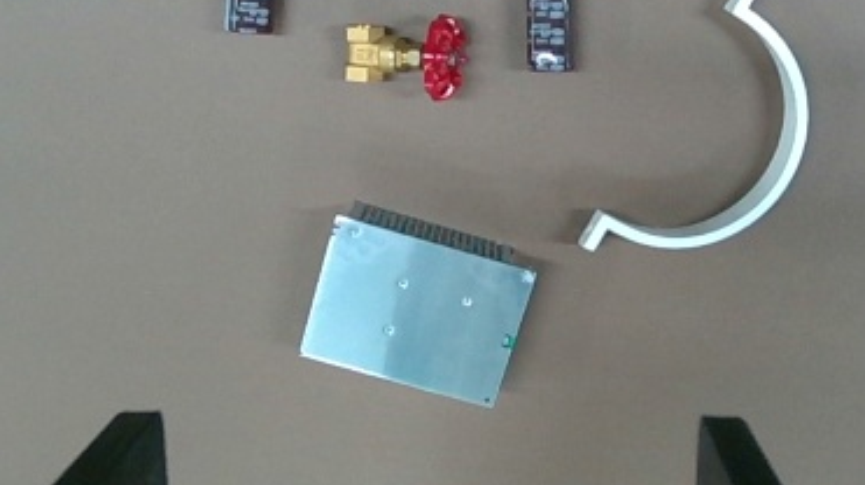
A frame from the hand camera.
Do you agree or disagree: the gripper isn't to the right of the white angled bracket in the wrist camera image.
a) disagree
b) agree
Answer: b
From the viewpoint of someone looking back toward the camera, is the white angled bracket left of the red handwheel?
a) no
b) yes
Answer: b
